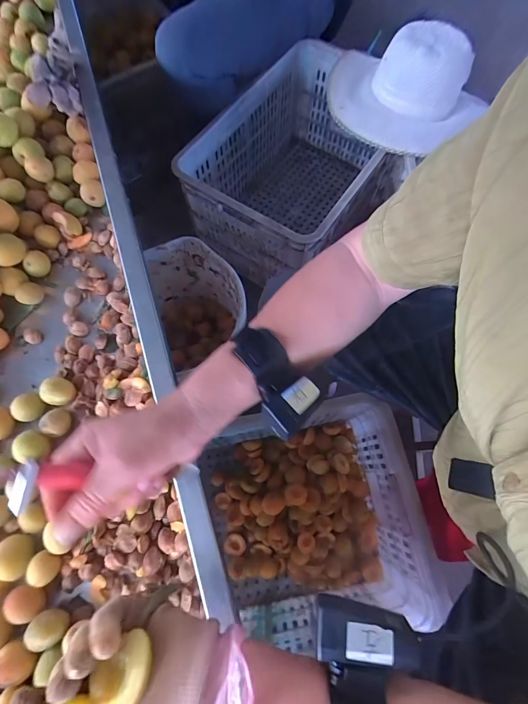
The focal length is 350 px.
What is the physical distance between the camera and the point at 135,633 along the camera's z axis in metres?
0.242

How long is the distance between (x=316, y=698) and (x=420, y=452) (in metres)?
0.642

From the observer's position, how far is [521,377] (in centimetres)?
22.0

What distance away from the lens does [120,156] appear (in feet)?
3.371

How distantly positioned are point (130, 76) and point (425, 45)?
0.650 meters

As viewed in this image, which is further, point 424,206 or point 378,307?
point 378,307

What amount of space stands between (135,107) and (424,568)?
115.4 cm

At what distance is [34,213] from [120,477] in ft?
1.518

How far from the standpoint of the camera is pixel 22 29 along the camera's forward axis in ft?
2.117

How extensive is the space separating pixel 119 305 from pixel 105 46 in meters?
0.869

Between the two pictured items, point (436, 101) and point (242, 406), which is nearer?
point (242, 406)

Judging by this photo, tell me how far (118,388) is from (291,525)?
19.35 inches

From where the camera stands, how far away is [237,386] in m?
0.288

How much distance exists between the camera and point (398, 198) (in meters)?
0.280

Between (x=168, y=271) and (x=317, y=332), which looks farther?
(x=168, y=271)

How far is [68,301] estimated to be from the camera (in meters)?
0.482

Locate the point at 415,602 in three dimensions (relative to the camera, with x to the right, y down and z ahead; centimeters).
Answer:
(24.1, 39.9, 55.5)

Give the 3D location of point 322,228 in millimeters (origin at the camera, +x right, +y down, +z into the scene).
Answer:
(117, -246, 692)

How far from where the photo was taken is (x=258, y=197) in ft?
3.463

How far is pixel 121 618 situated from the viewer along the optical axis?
0.817ft

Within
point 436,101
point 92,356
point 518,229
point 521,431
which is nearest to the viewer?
point 518,229

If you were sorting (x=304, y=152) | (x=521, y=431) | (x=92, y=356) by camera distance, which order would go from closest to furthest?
(x=521, y=431) → (x=92, y=356) → (x=304, y=152)

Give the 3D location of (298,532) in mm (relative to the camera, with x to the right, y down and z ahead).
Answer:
(70, 371, 714)
